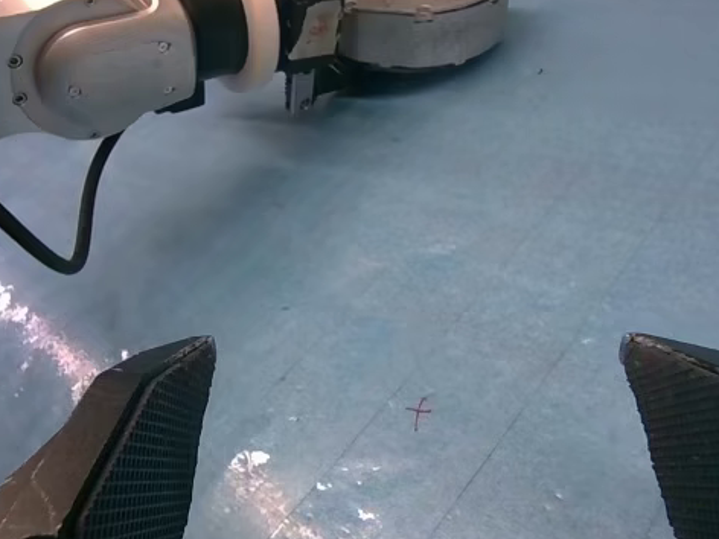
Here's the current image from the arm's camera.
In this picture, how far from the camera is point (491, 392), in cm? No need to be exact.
Maybe 18 cm.
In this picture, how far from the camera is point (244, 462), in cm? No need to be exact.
Maybe 18 cm.
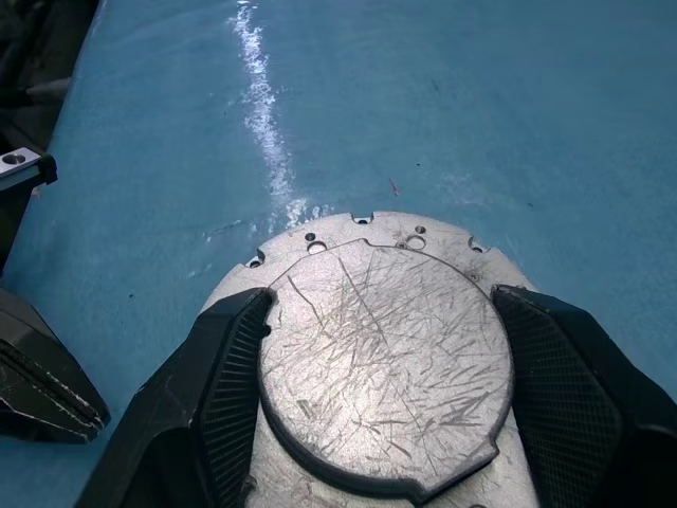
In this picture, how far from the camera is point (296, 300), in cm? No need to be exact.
Maybe 10 cm.
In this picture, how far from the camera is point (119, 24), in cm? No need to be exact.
Maybe 31 cm.
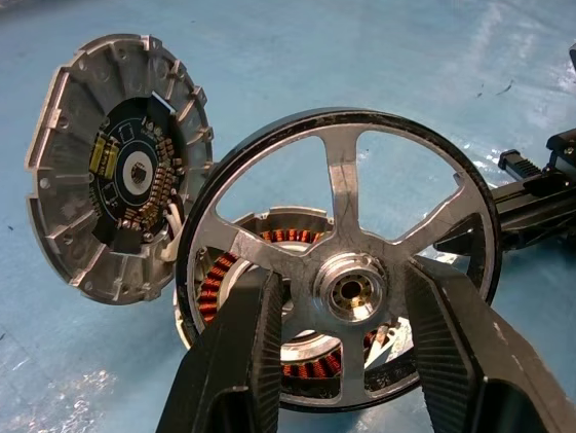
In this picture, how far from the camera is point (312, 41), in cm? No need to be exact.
Maybe 41 cm.
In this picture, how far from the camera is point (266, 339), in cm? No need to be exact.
Maybe 7 cm.
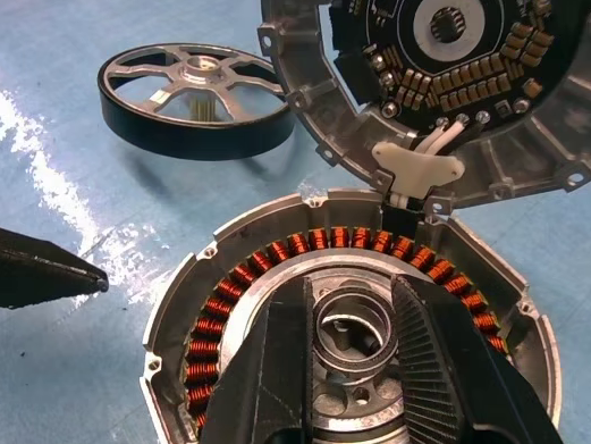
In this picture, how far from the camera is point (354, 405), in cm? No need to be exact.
Maybe 9 cm.
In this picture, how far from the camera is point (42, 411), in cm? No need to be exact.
Maybe 14 cm.
